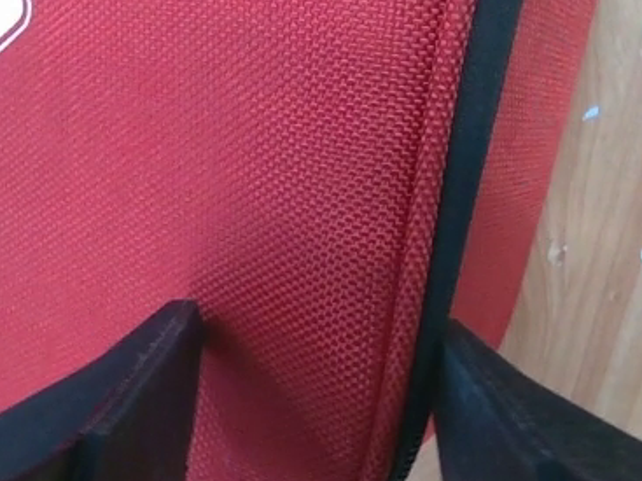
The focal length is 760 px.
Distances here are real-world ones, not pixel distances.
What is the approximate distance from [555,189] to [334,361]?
0.104 meters

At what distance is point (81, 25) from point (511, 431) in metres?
0.110

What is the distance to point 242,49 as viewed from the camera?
129 millimetres

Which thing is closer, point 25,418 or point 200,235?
point 25,418

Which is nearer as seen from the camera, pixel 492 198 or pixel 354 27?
pixel 354 27

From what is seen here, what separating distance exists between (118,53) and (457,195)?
0.070 metres

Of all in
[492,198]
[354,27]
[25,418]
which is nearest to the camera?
[25,418]

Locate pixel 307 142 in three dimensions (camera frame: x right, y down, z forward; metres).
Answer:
(-0.002, -0.016, 0.126)

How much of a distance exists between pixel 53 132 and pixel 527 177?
98mm

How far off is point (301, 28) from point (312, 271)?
0.133 feet

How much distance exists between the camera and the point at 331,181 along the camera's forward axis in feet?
0.409

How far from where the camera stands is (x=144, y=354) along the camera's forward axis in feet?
0.370

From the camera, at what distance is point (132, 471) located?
3.62 inches

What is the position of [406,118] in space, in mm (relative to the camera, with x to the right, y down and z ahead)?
(13, -19, 118)

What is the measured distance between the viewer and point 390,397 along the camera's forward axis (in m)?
0.127

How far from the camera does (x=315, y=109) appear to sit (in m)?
0.124

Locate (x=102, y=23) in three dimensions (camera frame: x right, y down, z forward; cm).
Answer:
(-4.2, -4.1, 14.3)

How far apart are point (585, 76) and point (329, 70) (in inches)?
4.11

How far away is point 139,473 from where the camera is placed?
96 millimetres

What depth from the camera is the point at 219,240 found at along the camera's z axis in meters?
0.137

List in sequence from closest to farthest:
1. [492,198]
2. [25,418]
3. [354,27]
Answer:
[25,418] < [354,27] < [492,198]

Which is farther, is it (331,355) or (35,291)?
(35,291)

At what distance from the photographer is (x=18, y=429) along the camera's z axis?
8.5 cm
